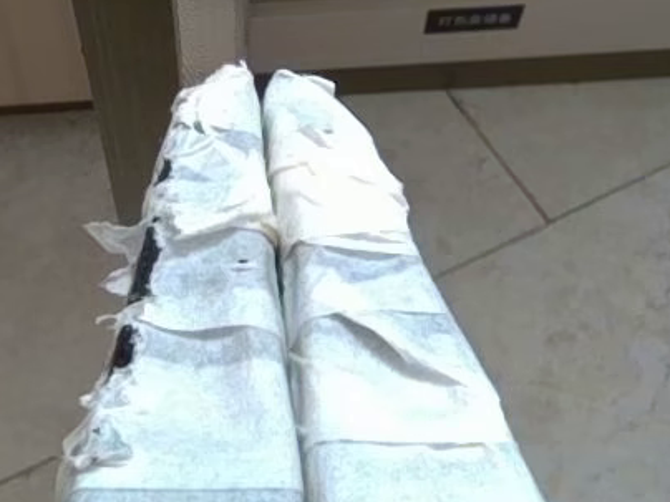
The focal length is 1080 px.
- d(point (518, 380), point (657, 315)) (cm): 11.4
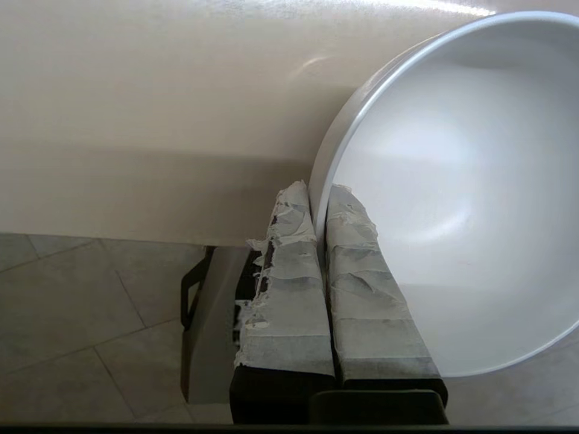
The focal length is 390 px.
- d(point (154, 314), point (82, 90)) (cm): 113.6
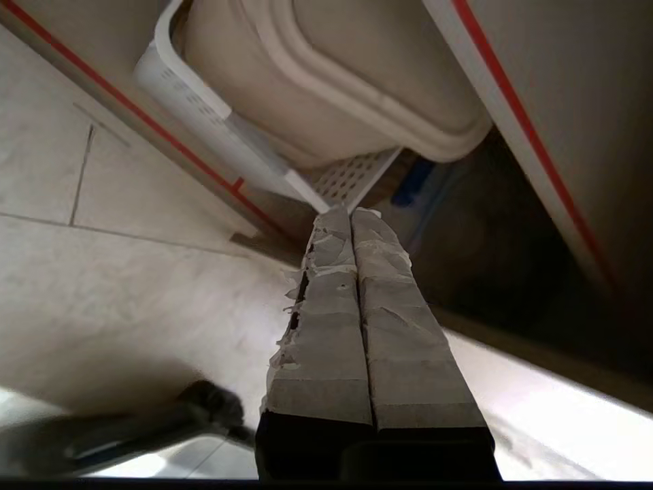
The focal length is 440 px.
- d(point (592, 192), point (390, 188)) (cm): 25.0
